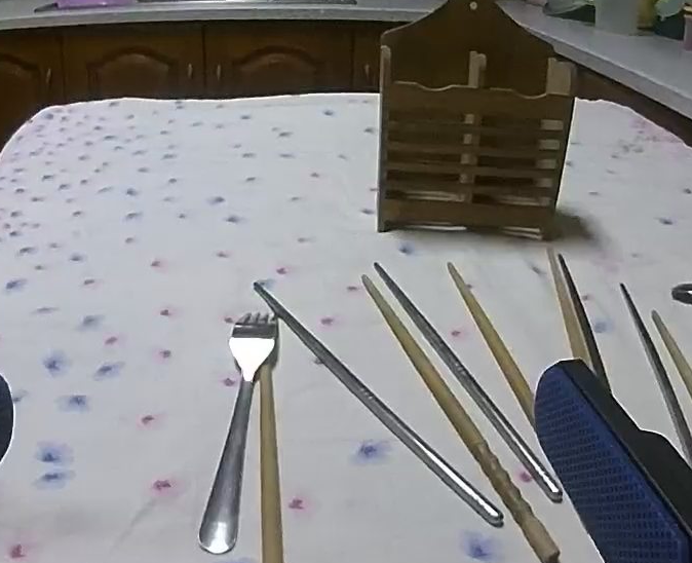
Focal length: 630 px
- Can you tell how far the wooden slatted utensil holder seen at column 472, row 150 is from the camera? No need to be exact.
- 46cm
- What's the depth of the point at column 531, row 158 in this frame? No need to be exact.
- 46cm
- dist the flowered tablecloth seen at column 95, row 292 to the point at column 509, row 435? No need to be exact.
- 26cm
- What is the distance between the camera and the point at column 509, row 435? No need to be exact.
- 30cm
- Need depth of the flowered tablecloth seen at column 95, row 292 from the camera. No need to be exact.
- 38cm
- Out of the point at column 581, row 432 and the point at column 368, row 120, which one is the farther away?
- the point at column 368, row 120
